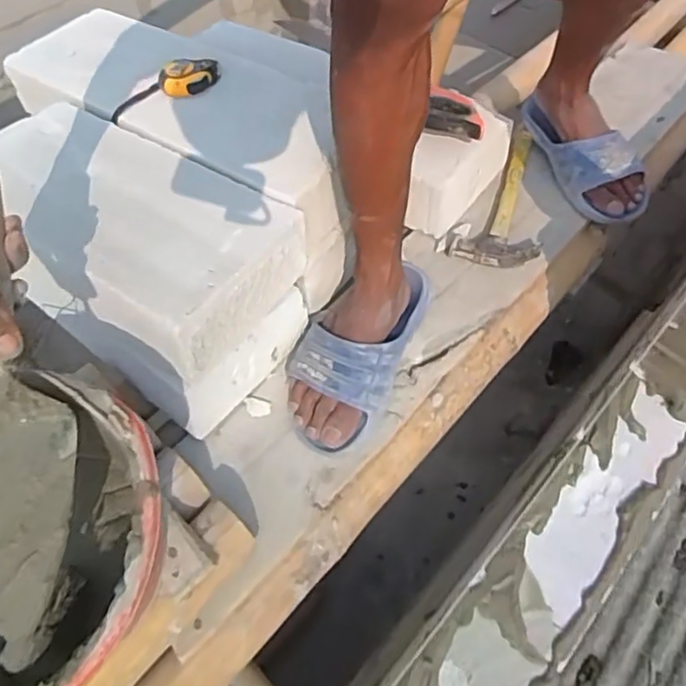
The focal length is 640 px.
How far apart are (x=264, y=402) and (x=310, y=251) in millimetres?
186

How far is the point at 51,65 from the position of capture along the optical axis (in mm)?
866

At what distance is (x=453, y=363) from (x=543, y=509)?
0.664ft

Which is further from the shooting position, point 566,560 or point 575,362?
point 575,362

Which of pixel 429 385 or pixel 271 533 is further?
pixel 429 385

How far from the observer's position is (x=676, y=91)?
1028 millimetres

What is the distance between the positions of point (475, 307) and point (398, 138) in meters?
0.324

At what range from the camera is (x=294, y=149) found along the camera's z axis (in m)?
0.722

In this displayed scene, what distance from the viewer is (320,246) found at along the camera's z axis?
762 millimetres

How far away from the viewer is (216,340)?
650 mm

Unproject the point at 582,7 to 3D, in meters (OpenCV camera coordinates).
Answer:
(0.272, -0.383, 0.691)

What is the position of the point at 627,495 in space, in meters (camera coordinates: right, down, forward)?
(0.272, 0.140, 0.663)

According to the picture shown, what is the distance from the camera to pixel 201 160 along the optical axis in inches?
28.59

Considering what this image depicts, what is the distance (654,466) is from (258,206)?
0.480m

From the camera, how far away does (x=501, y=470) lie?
2338 millimetres

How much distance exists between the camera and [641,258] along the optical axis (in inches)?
87.67

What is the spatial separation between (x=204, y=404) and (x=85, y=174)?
0.307m

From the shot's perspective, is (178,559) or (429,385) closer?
(178,559)

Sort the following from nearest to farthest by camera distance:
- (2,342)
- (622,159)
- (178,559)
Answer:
1. (2,342)
2. (178,559)
3. (622,159)

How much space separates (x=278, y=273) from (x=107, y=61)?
0.452 meters

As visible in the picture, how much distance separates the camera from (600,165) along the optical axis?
34.47 inches

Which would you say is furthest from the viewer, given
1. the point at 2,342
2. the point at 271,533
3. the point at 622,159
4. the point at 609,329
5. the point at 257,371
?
the point at 609,329

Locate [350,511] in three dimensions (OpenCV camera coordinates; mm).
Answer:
(5, 175, 723)
